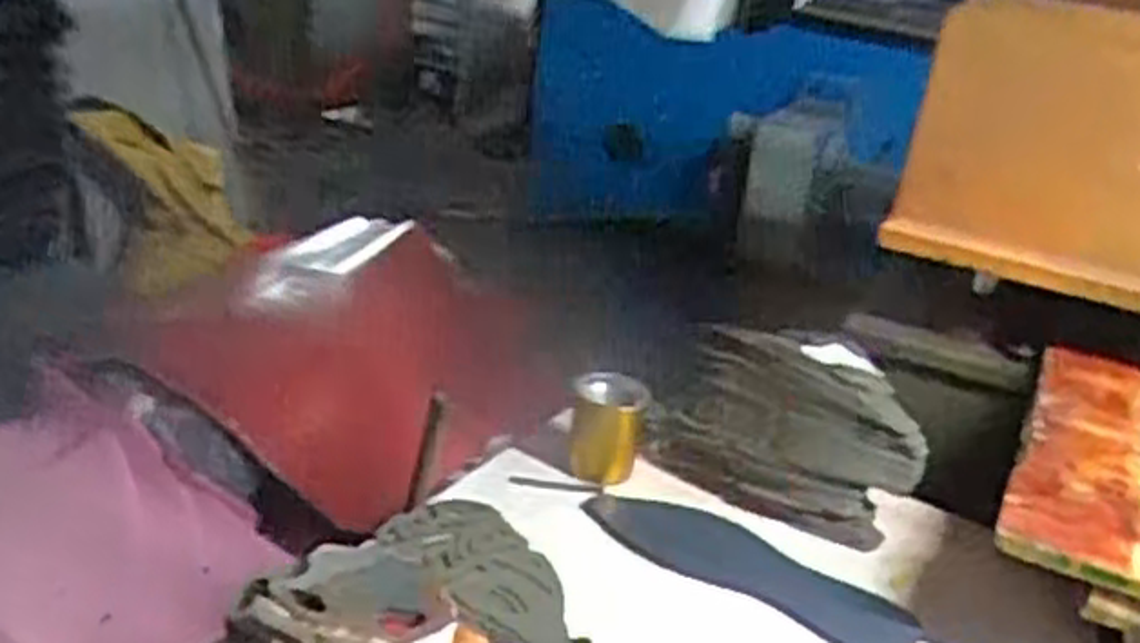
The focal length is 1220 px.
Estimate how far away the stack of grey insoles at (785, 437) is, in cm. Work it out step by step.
Edges: (690, 369), (919, 484)
Physical size ≈ 26.5 cm
Size in pixels = √((919 − 690)² + (484 − 369)²) = 256 px
Depth = focal length × physical size ÷ size in pixels = 1220 × 26.5 ÷ 256 = 126.3 cm
